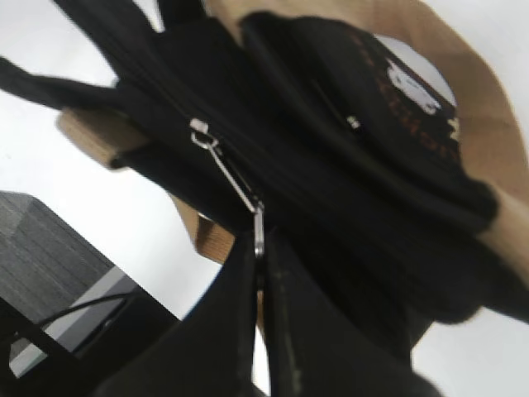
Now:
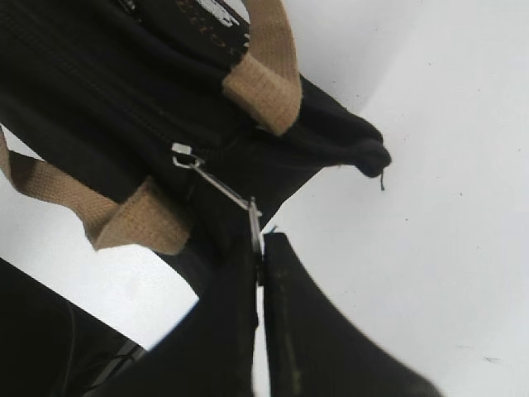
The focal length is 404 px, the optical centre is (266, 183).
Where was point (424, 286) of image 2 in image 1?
out of view
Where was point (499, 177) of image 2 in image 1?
out of view
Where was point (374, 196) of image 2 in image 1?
out of view
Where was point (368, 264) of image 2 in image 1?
out of view
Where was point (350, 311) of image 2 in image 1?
out of view
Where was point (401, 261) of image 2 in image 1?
out of view
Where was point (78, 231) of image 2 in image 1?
hidden
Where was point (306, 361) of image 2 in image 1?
on the gripper
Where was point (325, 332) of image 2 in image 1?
on the gripper
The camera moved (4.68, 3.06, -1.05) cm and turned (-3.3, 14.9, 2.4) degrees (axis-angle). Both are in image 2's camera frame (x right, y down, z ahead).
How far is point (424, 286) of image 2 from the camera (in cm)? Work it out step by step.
Match in image 1: out of view, so can't triangulate
Estimated depth ≈ 33.6 cm
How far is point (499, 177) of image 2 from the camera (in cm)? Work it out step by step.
Match in image 1: out of view, so can't triangulate
Estimated depth ≈ 31.9 cm
